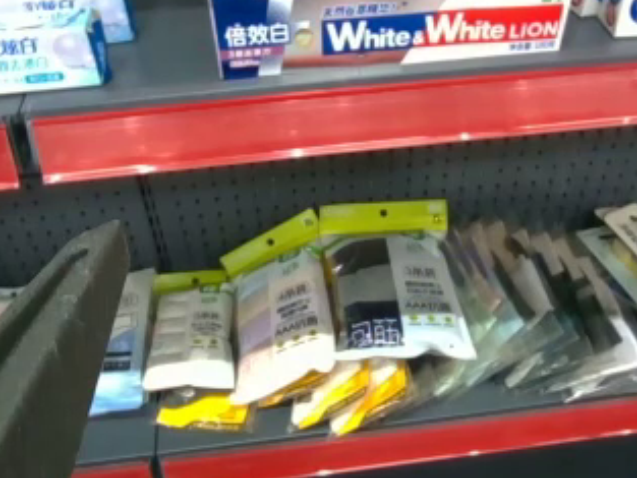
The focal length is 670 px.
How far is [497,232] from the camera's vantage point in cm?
86.5

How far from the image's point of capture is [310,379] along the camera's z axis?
69.8cm

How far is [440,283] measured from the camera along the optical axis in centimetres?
74.1

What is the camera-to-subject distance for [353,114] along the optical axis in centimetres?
43.1

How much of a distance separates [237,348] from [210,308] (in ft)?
0.225

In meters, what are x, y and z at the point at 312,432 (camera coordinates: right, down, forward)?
(-0.008, 0.203, 0.695)

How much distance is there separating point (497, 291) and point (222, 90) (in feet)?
1.536

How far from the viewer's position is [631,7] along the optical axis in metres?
0.453

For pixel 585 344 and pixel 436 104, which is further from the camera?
pixel 585 344

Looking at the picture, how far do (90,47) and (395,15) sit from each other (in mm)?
190

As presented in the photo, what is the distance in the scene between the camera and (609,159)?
871 millimetres

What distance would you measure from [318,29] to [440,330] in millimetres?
357

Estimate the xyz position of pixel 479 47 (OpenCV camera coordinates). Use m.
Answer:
(0.103, -0.123, 0.442)

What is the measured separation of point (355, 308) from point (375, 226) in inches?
5.39

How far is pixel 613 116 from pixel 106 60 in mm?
337

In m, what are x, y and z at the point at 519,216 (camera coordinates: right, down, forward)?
(0.268, -0.028, 0.904)

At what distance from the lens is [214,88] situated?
42.8 cm

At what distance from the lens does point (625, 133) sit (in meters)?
0.849

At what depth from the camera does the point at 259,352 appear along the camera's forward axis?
71.9cm

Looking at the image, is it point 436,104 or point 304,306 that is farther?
point 304,306

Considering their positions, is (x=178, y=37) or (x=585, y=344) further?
(x=585, y=344)
